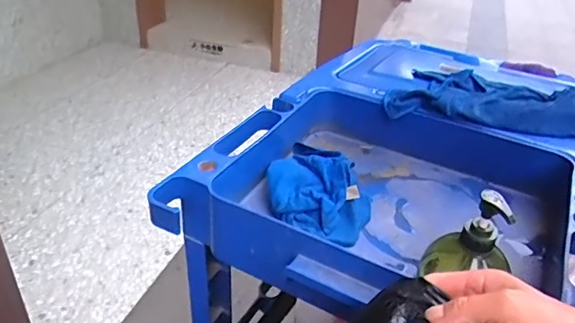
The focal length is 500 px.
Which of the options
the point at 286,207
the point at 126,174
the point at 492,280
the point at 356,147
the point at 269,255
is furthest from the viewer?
the point at 126,174

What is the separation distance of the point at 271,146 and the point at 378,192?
17.1 centimetres

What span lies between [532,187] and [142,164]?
1.841 m

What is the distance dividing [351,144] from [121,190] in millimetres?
1490

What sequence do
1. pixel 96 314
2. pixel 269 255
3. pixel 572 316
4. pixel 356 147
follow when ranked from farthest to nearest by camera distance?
1. pixel 96 314
2. pixel 356 147
3. pixel 269 255
4. pixel 572 316

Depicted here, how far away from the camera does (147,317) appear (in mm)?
1461

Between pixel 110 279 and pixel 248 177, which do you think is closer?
pixel 248 177

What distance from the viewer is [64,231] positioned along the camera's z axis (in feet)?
6.017

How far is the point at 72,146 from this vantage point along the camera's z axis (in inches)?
92.22

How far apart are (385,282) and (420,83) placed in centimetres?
44.6

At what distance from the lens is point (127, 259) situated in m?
1.721

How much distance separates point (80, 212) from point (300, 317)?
142.3cm

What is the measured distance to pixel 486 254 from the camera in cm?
46.2

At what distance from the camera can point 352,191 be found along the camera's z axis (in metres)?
0.640

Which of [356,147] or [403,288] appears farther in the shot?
[356,147]

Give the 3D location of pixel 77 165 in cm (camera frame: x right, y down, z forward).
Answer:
(-94.3, 1.9, 221.3)

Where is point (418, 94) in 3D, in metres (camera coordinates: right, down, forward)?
(0.198, -0.101, 0.755)

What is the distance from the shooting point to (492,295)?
1.093 ft

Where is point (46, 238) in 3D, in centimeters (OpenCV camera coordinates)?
(-88.3, 28.2, 180.1)

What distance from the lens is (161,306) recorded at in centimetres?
147.0

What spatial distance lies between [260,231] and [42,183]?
72.67 inches

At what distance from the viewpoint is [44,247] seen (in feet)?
5.784

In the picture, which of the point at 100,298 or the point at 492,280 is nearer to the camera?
the point at 492,280
